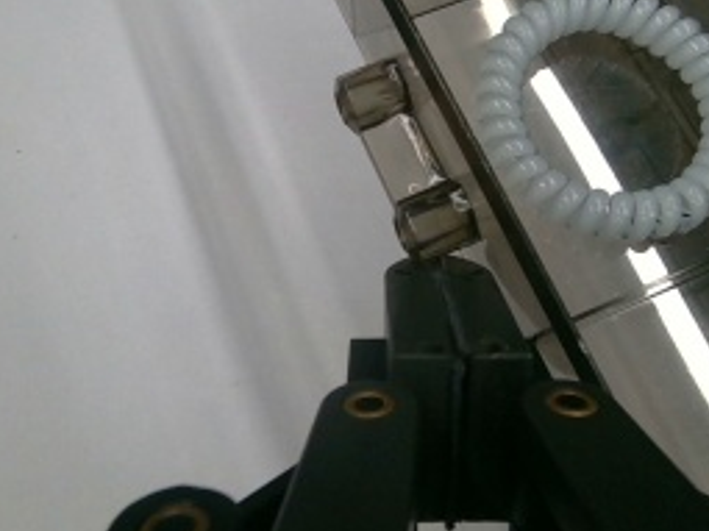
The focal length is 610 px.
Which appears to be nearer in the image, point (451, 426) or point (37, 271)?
point (451, 426)

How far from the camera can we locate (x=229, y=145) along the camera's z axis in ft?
0.620

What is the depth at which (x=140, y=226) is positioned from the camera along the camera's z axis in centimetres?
18.0

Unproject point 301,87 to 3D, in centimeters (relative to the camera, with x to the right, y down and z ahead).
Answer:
(-1.7, -5.8, 19.6)

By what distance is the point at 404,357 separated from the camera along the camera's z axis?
78 mm

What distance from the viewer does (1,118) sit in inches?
7.48

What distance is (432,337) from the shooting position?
8.2 centimetres

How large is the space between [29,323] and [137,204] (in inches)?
1.74

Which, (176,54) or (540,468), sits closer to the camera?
(540,468)

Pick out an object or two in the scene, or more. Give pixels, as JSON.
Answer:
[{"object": "small clear handle", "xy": [407, 159]}]

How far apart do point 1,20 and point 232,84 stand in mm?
79

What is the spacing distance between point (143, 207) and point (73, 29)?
0.228ft

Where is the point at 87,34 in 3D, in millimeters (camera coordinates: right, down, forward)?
(-87, -75, 200)

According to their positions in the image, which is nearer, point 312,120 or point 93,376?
point 93,376

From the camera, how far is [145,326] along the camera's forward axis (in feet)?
0.560

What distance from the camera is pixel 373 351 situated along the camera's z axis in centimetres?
9.1

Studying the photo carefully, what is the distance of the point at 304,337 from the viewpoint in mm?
171

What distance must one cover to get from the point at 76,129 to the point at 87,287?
0.052 meters
